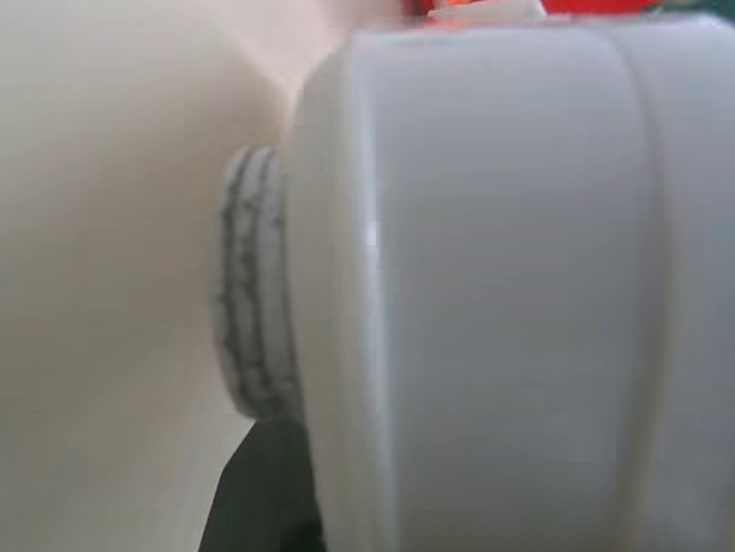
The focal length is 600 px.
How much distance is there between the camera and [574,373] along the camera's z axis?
0.049 metres

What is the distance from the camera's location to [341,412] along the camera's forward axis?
0.050 meters

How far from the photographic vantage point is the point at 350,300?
49mm

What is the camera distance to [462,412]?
4.9 cm

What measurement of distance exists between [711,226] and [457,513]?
0.032 m

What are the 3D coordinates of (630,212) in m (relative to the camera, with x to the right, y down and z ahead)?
(0.022, -0.005, 0.049)

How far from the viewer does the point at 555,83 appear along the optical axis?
0.053m

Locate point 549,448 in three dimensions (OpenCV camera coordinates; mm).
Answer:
(15, 15, 50)

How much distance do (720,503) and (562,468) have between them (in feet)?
0.049

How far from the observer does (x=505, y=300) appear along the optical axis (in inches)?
1.93

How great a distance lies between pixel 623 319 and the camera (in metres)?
0.049

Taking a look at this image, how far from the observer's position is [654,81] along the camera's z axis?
52 mm

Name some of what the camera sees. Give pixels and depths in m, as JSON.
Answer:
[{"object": "white box", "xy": [556, 340], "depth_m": 0.049}]

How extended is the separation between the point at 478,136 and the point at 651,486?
0.111 feet

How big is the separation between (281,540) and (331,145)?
0.134 feet
